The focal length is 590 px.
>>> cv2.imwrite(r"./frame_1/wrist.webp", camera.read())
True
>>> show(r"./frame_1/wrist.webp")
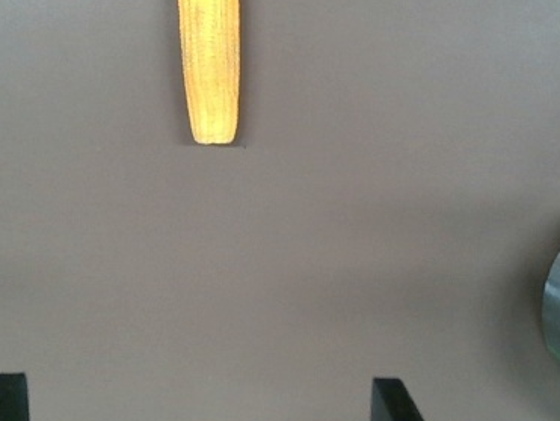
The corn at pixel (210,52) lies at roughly 48 centimeters from the camera.
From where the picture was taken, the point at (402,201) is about 56 centimeters away.
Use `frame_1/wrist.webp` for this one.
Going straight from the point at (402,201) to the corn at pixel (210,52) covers 23 centimeters.
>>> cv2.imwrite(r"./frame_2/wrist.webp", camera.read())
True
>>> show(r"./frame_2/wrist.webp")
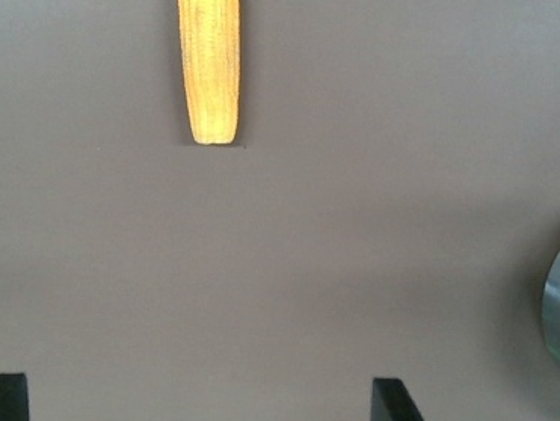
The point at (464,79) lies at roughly 54 centimeters from the camera.
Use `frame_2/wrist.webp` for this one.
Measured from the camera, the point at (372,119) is 54 centimeters away.
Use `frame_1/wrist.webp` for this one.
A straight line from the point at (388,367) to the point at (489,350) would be 10 centimeters long.
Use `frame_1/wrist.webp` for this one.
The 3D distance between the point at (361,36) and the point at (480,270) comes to 26 centimeters.
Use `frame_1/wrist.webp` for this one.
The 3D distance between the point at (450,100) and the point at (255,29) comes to 19 centimeters.
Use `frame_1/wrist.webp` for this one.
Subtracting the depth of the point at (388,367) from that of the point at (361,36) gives -9 centimeters.
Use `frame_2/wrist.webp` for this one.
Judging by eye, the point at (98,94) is 52 centimeters from the camera.
